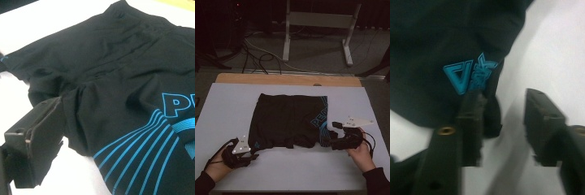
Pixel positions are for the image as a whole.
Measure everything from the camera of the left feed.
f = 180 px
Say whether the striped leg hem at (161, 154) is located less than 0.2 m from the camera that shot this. yep
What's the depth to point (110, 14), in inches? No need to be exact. approximately 15 in
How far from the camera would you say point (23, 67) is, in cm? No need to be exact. approximately 31 cm
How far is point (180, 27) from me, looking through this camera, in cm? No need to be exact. approximately 29 cm
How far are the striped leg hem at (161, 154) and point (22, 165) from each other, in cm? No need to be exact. approximately 11 cm
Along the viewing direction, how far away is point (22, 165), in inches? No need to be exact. approximately 3 in
